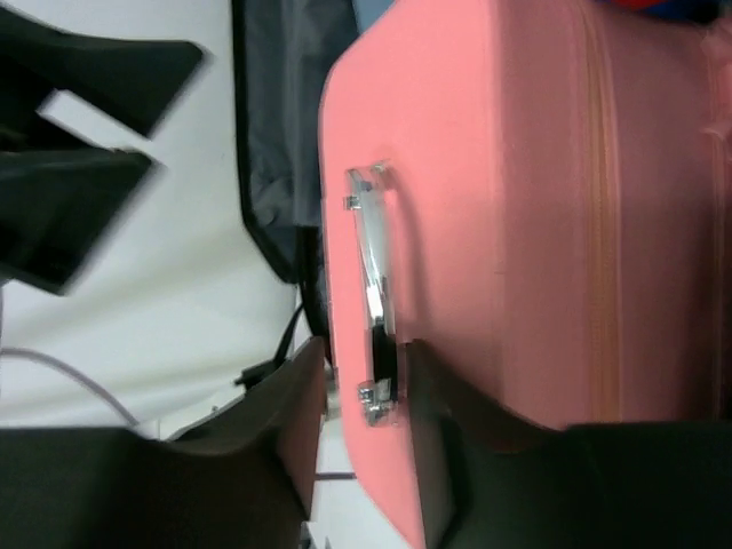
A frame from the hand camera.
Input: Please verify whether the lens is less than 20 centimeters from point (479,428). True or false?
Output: true
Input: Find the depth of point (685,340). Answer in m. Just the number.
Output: 0.142
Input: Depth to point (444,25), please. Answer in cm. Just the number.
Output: 11.9
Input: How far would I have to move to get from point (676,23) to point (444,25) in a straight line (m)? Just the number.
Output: 0.082
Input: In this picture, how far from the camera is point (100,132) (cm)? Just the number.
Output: 61.7
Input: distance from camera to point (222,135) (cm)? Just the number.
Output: 73.2
